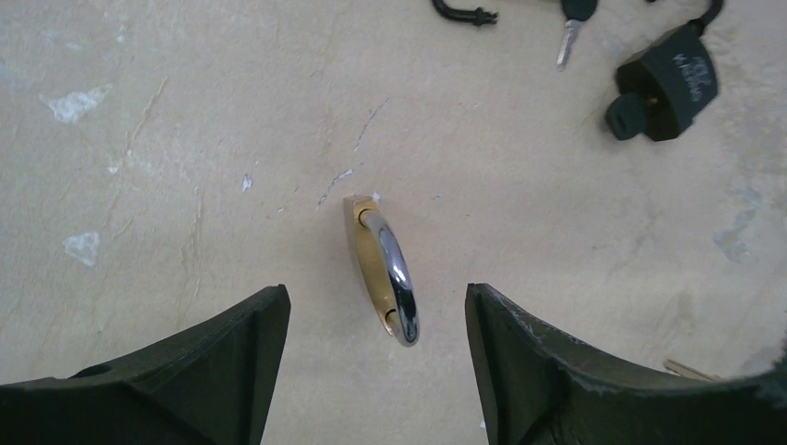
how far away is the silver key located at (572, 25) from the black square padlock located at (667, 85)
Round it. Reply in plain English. Straight-line distance, the black square padlock located at (667, 85) to the silver key located at (572, 25): 7 cm.
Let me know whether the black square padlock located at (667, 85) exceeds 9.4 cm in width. nope
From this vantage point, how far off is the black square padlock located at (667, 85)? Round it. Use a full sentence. Along the camera's viewing axis, the black square padlock located at (667, 85) is 23 cm out.
